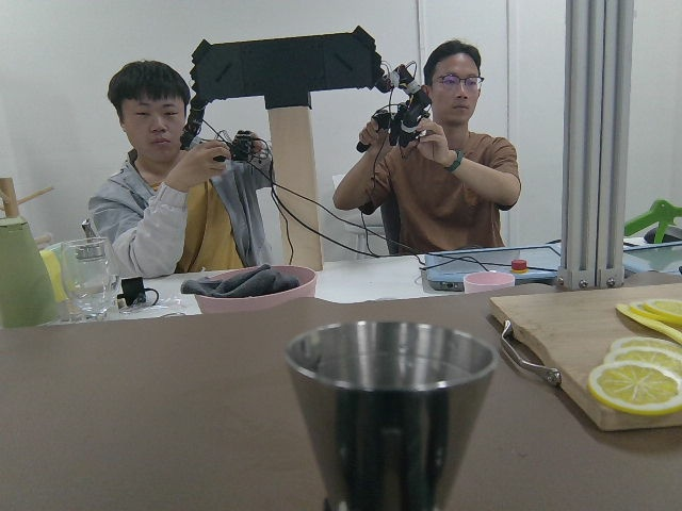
Report the depth value at pixel (442, 220). Answer in cm. Just the number. -> 162.9
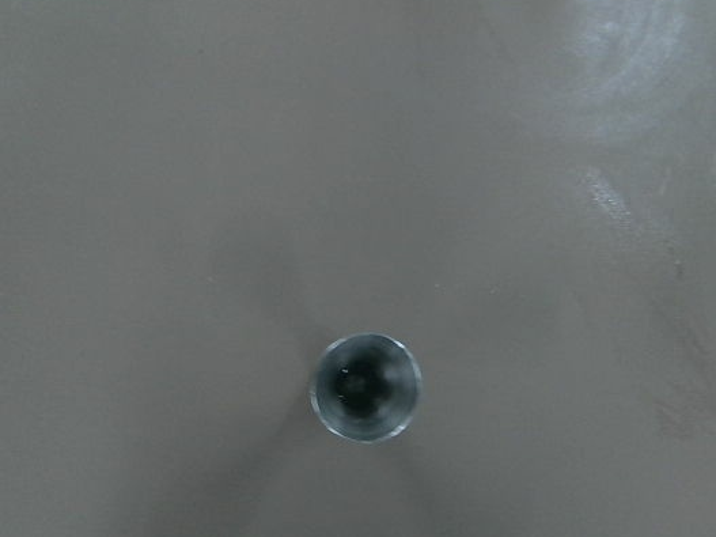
Report the depth value at pixel (299, 120). Answer in cm. Just the number. -> 40.4
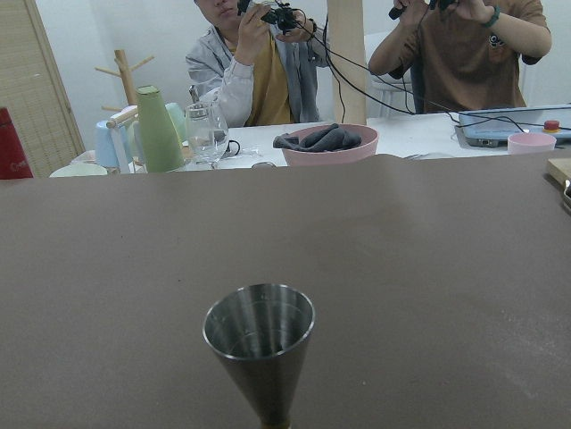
Report the depth value at pixel (171, 377). Answer in cm. Just the number. -> 30.0
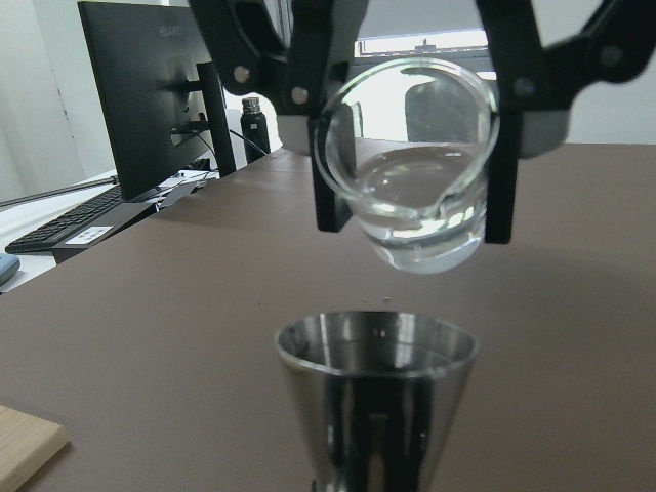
Report the depth value at pixel (652, 398). Answer in cm. Just the number. -> 36.3
